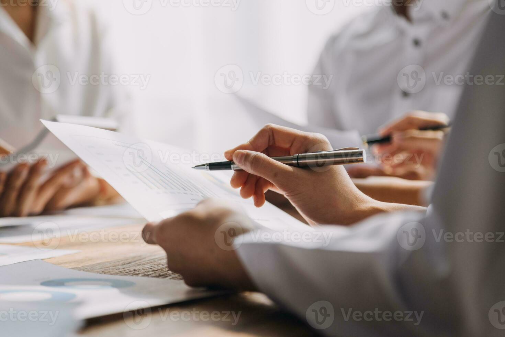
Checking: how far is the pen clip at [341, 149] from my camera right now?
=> about 46.2 cm
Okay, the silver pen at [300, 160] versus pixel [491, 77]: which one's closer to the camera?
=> pixel [491, 77]
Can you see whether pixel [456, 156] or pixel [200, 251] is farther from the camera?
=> pixel [200, 251]
